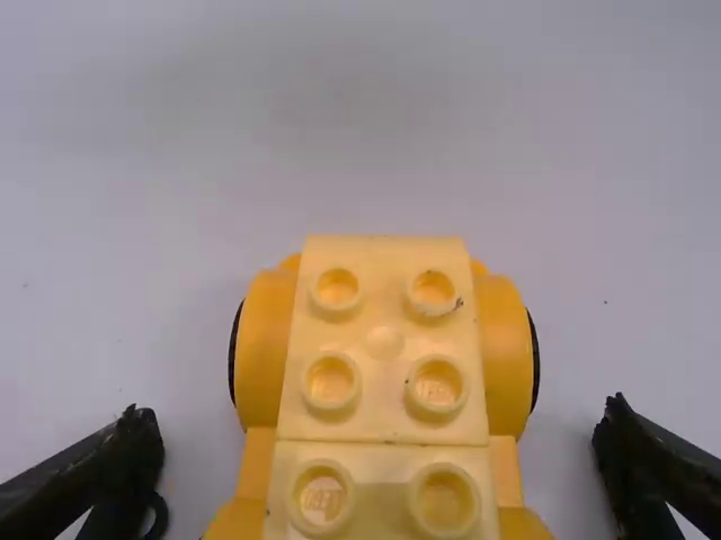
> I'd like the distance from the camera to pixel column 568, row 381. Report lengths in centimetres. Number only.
11.0
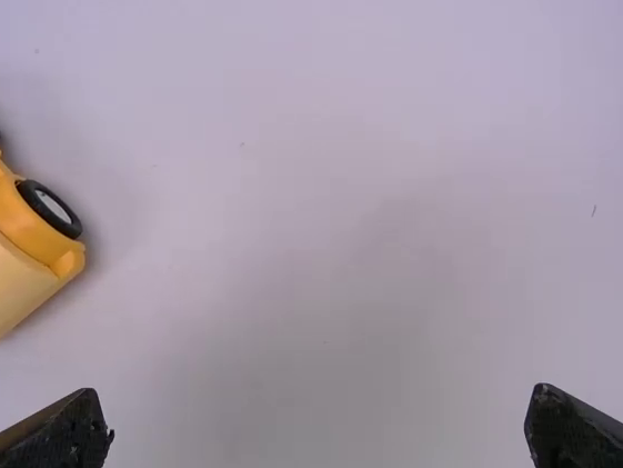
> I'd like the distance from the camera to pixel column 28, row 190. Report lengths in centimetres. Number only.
14.9
